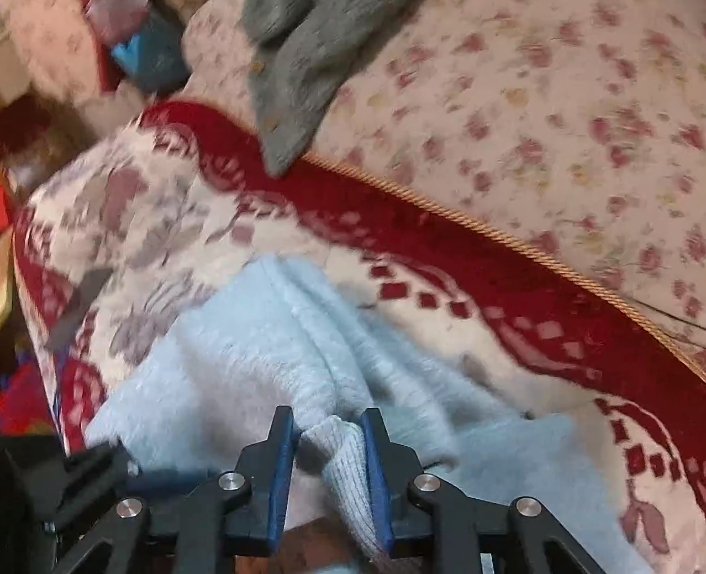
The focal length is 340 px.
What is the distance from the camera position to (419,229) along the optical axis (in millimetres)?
380

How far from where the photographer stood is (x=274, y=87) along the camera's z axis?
1.494 ft

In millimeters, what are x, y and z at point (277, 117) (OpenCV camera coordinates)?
(-109, -264, 467)

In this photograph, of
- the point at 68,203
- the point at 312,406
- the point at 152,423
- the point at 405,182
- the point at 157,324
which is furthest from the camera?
the point at 68,203

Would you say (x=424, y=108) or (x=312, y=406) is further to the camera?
(x=424, y=108)

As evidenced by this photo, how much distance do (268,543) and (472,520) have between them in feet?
0.15

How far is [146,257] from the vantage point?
42.2 centimetres

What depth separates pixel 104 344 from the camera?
312 mm

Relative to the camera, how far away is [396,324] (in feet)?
0.95

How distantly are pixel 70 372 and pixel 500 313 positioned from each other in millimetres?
485

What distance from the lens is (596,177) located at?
0.822 feet

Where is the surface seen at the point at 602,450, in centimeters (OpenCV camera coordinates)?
(19.9, 11.7, 18.7)

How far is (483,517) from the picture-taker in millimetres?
63

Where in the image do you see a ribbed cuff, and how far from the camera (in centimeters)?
(347,473), 9.4 centimeters

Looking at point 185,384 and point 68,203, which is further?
point 68,203

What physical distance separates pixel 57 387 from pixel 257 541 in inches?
16.83

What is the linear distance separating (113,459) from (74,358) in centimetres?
27.1

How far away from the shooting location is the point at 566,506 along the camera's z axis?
0.397 feet
